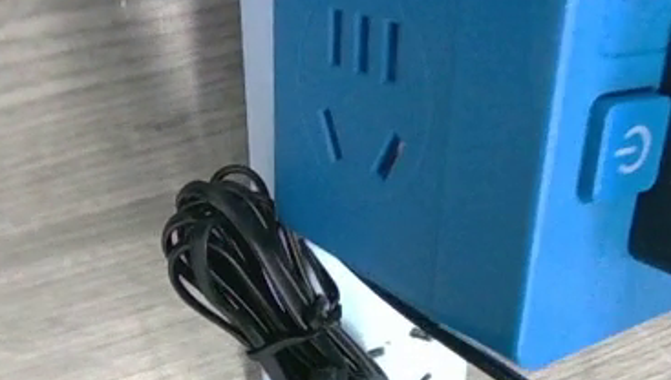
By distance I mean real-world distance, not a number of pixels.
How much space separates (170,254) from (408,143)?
0.231ft

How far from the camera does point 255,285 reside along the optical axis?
151 millimetres

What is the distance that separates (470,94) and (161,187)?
0.307 feet

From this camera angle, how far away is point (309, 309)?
15.3cm

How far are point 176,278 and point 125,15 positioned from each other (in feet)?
0.173

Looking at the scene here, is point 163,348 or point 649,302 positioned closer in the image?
point 649,302

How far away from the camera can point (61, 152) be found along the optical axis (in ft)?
0.536

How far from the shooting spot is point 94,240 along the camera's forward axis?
17.1 cm

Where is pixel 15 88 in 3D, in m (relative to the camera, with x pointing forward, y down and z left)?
(0.157, -0.019, 0.061)

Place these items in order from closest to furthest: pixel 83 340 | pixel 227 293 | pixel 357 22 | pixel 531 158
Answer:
pixel 531 158
pixel 357 22
pixel 227 293
pixel 83 340

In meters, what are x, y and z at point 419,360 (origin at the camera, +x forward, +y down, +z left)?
(0.183, 0.040, -0.020)

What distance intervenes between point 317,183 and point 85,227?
0.214 ft

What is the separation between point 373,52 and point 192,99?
69 mm

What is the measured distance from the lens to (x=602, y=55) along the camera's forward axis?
0.290 ft

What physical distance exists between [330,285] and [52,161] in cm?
6.2

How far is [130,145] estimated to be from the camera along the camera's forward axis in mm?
168

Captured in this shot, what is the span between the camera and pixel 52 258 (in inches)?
6.67

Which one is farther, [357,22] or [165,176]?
[165,176]

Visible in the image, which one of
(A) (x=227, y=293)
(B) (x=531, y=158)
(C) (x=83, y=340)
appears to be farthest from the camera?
(C) (x=83, y=340)

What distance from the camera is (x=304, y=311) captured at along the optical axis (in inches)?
5.99

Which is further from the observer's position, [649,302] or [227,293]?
[227,293]

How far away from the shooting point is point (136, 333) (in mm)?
182

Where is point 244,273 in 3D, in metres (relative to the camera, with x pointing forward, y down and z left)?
(0.151, 0.016, 0.017)
